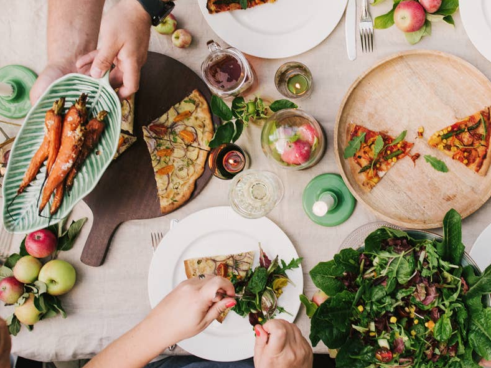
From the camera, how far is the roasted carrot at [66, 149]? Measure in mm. 853mm
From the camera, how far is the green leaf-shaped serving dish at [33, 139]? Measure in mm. 886mm
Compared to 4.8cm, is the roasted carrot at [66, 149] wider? No
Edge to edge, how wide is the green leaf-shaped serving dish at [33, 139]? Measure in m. 0.137m
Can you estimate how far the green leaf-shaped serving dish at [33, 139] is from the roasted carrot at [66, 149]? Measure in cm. 6.8cm
